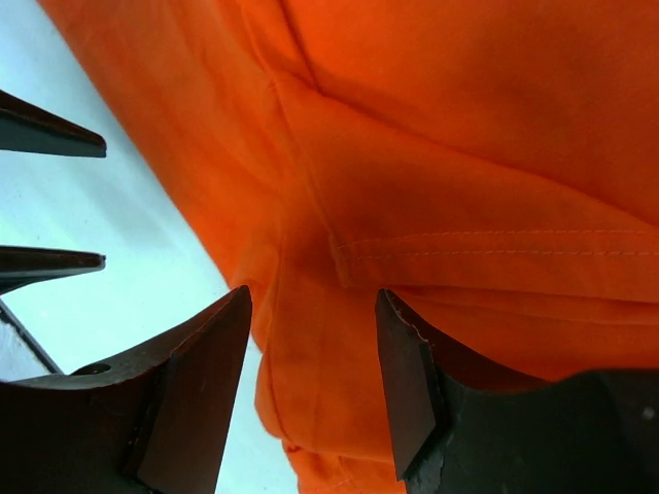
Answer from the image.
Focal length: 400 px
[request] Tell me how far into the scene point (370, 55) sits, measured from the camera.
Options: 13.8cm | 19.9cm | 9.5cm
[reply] 13.8cm
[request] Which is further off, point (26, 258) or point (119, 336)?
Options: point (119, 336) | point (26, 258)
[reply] point (119, 336)
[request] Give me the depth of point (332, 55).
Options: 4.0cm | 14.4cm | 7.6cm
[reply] 14.4cm
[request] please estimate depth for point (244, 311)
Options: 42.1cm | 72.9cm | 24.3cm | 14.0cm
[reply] 14.0cm
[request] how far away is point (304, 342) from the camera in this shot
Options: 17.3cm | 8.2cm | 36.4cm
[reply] 17.3cm
